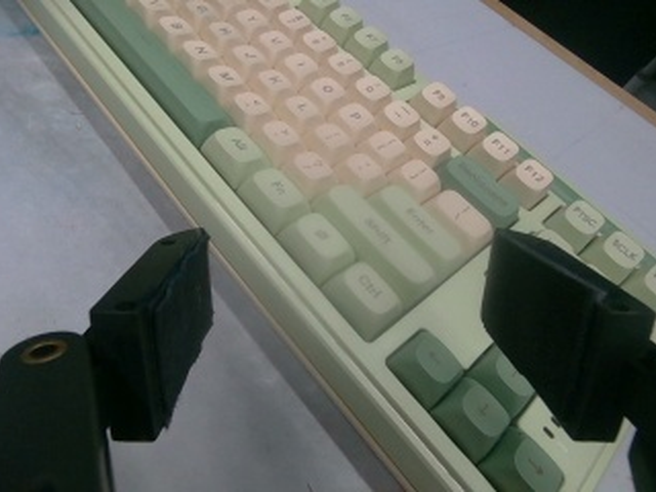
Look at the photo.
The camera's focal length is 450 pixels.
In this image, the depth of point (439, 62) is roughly 12.6 in.
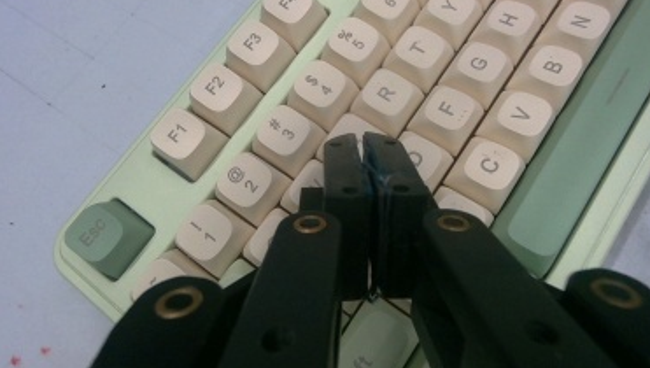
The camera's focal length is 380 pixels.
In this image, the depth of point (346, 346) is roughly 3.8 in.
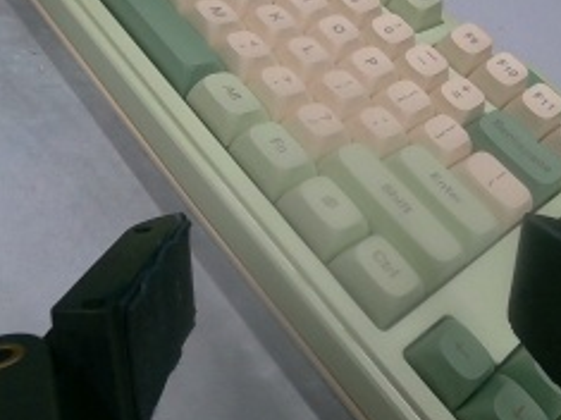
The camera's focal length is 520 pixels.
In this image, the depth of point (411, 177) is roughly 6.2 in.
